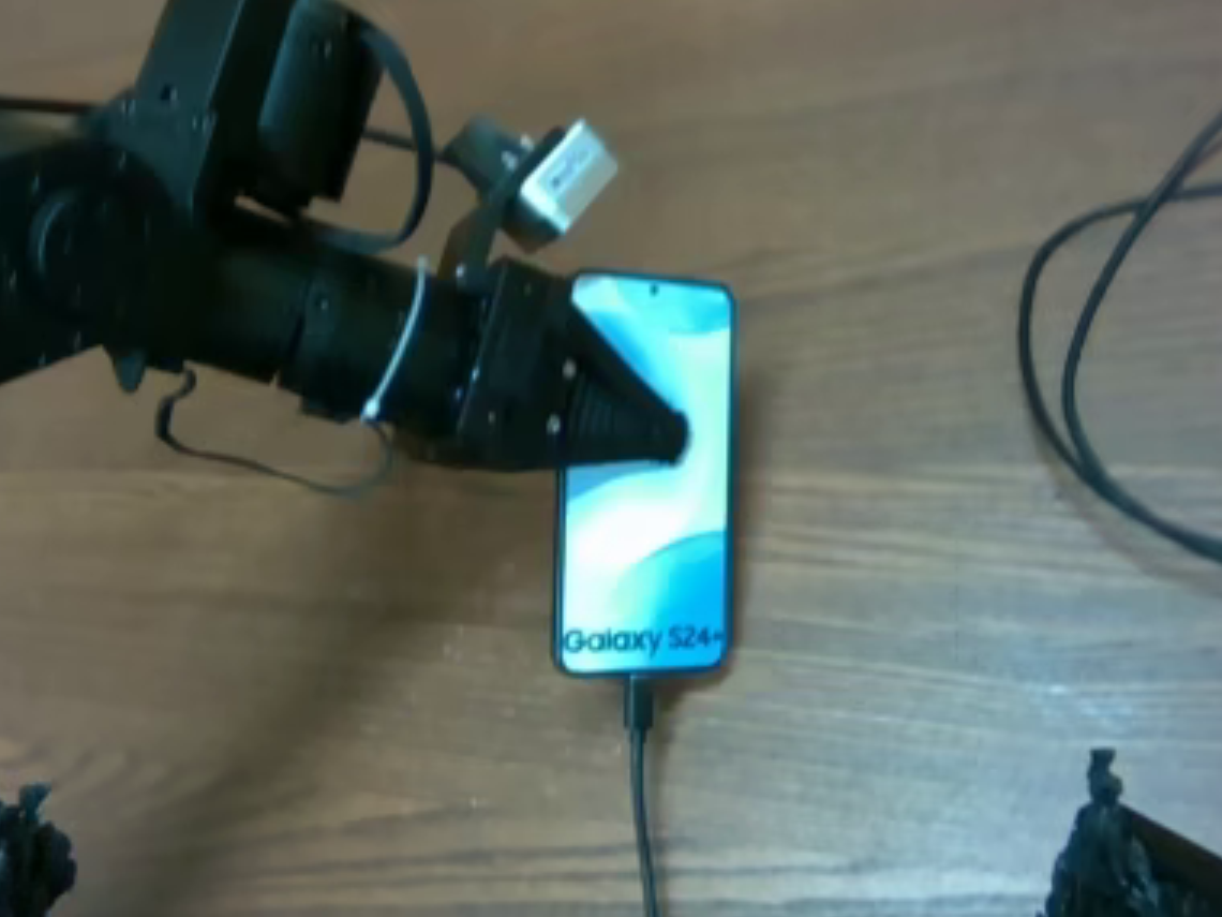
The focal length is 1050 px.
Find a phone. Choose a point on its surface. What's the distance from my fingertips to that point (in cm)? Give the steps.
Where the fingertips would meet: pixel (553, 852), depth ≈ 9.5 cm
Phone: pixel (641, 596), depth ≈ 41.7 cm
Forward = object depth - fingertip depth = 41.7 - 9.5 = 32.2 cm
Right of the fingertips ≈ 3.4 cm
Down from the fingertips ≈ 1.6 cm
Straight-line distance = sqrt(forward^2 + right^2 + down^2) = sqrt(32.2^2 + 3.4^2 + 1.6^2) = 32.4 cm
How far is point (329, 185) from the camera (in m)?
0.347
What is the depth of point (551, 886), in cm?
43.3
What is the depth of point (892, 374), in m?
0.476
